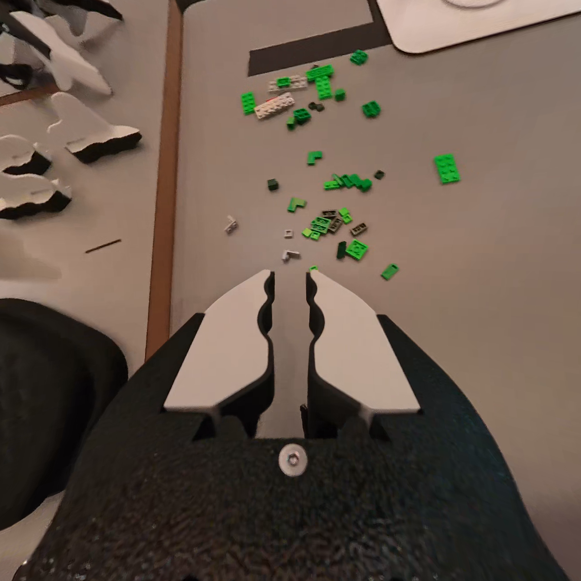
What is the depth value of the spot at <318, 164>? Write numbers in words.
two hundred seventy-four millimetres
So how much further back is the spot at <76, 89> than the spot at <87, 497>, then? Write numbers in words.
two hundred seventy-six millimetres
Which is at less depth: the spot at <108, 312> or the spot at <133, 182>?
the spot at <108, 312>
The spot at <561, 205> is less than 400 millimetres from camera, true? (Y/N)
Y
What's the z-distance of the spot at <550, 520> from the camera? Write numbers in words.
one hundred sixty-eight millimetres
Any idea how far the spot at <561, 205> is from the spot at <108, 312>? Write numbers in words.
four hundred twenty-nine millimetres
